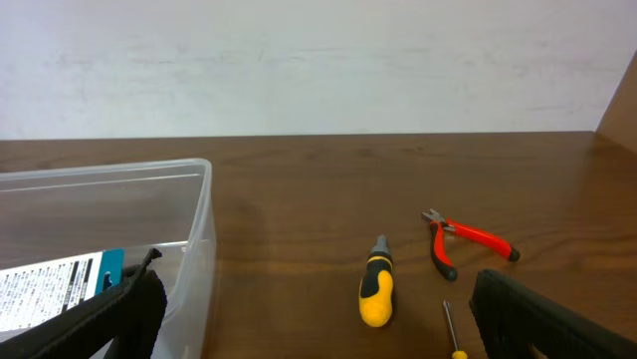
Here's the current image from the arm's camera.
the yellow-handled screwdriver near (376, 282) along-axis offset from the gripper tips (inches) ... 5.5
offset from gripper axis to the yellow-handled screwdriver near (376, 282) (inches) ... 2.0 to the right and 4.8 down
